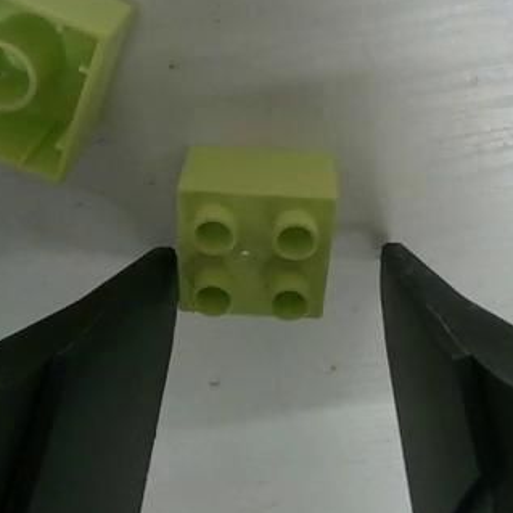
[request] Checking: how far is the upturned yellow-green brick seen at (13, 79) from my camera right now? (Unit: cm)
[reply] 11 centimeters
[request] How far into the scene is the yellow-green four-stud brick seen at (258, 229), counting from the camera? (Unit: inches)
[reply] 5 inches
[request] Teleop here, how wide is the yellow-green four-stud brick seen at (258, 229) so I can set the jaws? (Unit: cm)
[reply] 3 centimeters
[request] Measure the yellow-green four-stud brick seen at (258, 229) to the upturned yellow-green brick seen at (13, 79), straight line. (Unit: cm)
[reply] 5 centimeters
